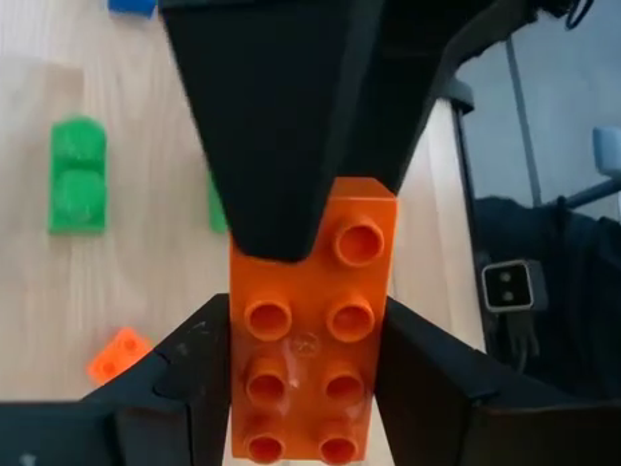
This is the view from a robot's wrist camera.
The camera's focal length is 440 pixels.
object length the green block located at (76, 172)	6.3 cm.
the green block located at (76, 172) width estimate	2.9 cm.
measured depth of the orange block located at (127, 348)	23.8 cm.
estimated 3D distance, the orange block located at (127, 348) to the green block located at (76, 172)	10.0 cm.
